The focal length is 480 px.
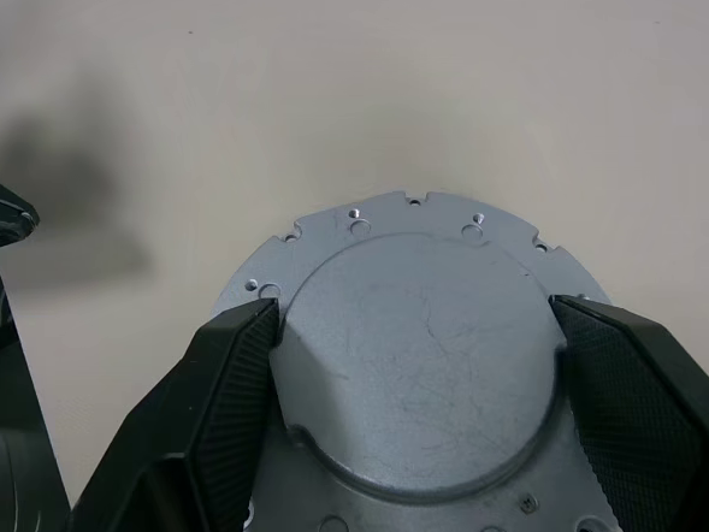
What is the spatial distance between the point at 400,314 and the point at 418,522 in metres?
0.036

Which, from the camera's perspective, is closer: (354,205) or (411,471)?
(411,471)

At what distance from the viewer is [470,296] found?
9.5cm

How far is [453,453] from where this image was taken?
80 millimetres

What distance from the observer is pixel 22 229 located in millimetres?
123

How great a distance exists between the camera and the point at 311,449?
0.274 ft

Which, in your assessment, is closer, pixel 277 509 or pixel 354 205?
pixel 277 509

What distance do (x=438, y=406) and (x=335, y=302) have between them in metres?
0.028

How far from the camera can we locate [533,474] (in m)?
0.080

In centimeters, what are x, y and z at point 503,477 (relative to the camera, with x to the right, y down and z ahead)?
(2.5, 3.6, 8.0)

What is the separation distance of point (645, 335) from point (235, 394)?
0.062 metres

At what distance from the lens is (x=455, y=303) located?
9.4cm

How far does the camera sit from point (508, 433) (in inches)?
3.21

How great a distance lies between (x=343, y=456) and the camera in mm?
81

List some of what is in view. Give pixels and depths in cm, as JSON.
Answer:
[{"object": "lid", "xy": [418, 368], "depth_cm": 8.8}]

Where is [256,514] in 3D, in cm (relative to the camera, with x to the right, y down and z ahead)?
(-1.6, 4.2, 8.0)

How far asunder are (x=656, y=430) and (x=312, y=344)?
0.186ft
